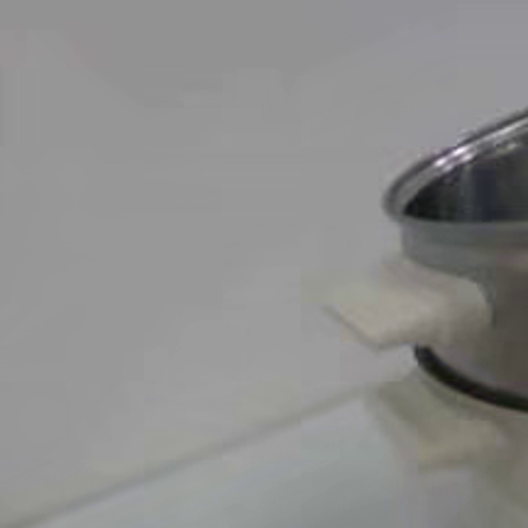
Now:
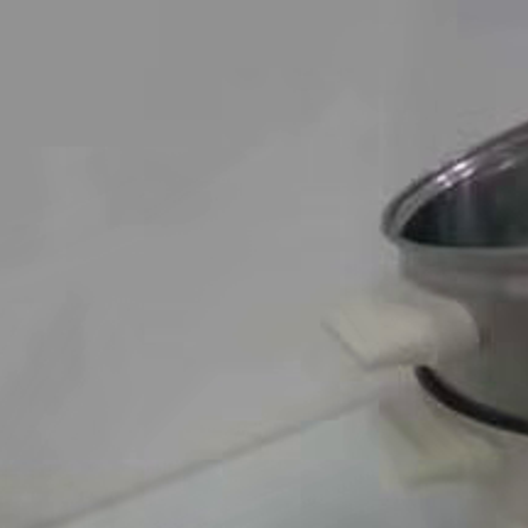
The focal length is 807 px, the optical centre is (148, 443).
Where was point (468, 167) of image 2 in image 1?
[467, 152]
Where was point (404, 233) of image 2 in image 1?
[407, 211]
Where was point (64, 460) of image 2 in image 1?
[46, 455]
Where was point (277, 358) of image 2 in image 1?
[263, 351]
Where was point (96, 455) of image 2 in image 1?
[79, 450]
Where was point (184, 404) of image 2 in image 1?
[169, 398]
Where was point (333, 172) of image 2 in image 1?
[321, 163]
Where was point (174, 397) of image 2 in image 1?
[159, 390]
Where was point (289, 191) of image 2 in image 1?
[276, 182]
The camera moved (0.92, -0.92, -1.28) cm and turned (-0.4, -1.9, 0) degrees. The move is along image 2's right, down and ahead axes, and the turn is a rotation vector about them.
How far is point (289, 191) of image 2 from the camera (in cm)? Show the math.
In image 1: (276, 182)
Lens distortion: small
With the camera's turn undone = (276, 182) rotated by (0.4, 1.9, 0) degrees = (304, 174)
Shift in y = 174 - 191 = -17 px
Pixels from centre = 174 - 443 = -269 px
Depth = (focal length * move down - pixels from centre * move ahead) / shift = (807 * (-0.92) - (-269) * (-1.28)) / (-17) = (-742.44 - 344.32) / (-17) = -1086.76 / (-17) = 63.9 cm
